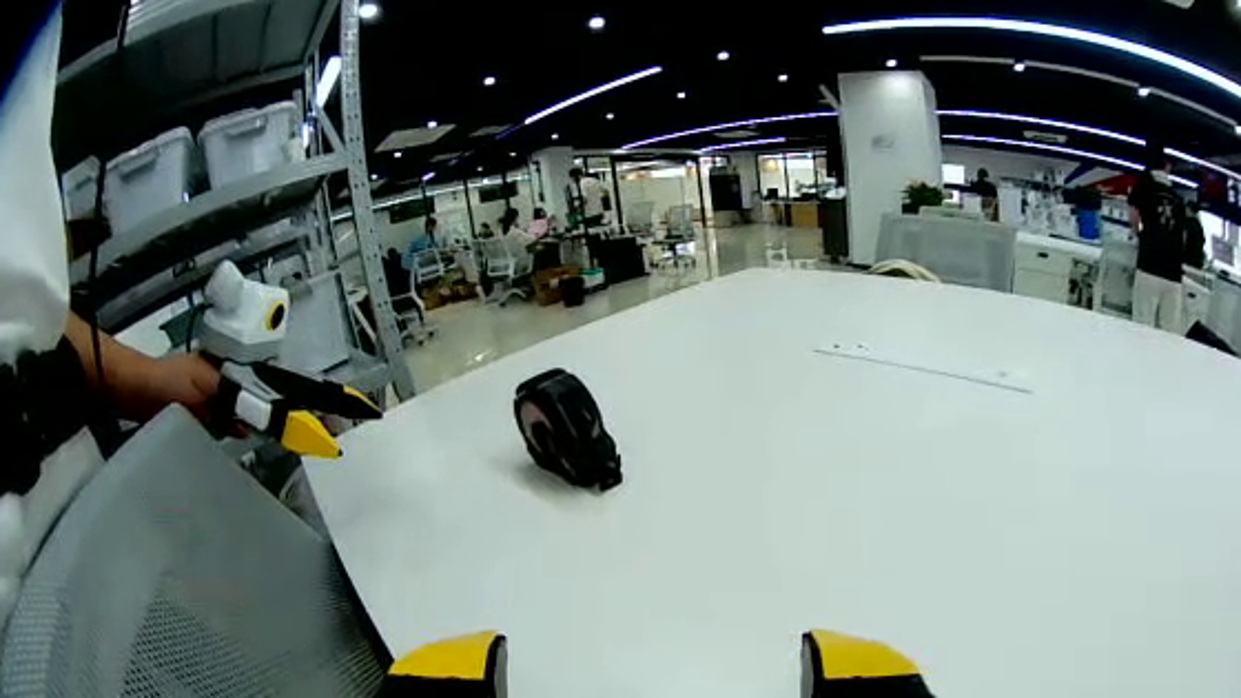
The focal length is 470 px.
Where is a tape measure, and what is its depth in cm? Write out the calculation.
Location: (568, 426)
Edges: (537, 374), (591, 489)
Span in pixels = √((591 − 537)² + (489 − 374)²) = 127 px
Actual span ≈ 10.2 cm
Distance from the camera = focal length × actual span ÷ span in pixels = 470 × 10.2 ÷ 127 = 37.7 cm
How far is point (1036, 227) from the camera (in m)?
3.297
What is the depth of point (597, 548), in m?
0.308
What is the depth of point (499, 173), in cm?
505.4
